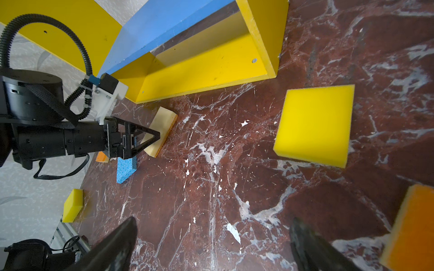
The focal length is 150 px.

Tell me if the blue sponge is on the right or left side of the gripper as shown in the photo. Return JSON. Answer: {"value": "left"}
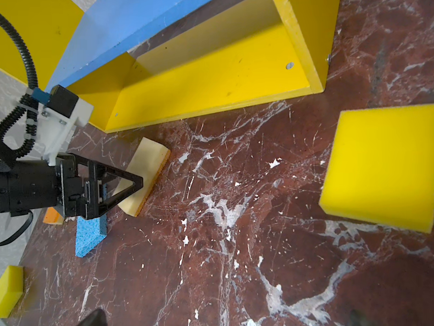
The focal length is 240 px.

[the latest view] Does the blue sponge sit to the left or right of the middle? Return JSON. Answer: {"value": "left"}
